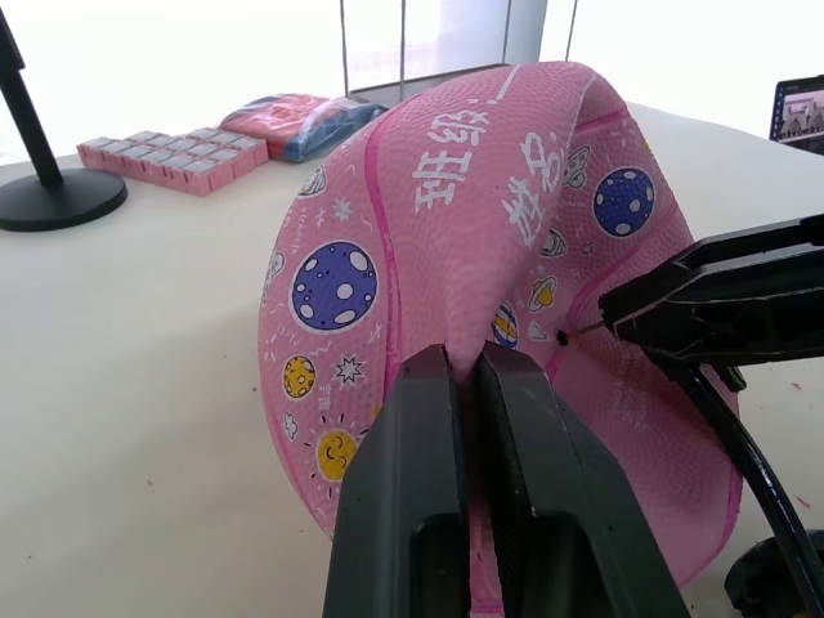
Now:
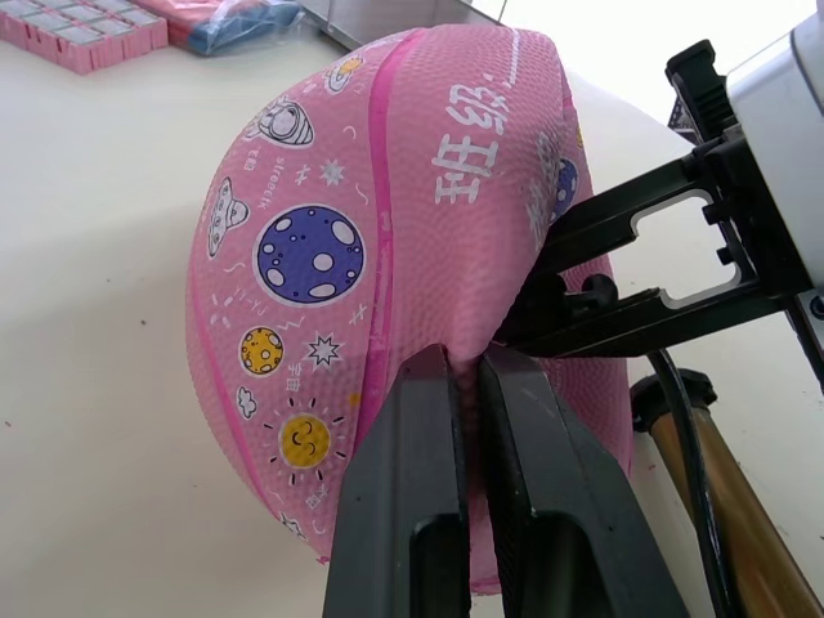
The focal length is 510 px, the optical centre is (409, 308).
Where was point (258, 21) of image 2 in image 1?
[339, 124]
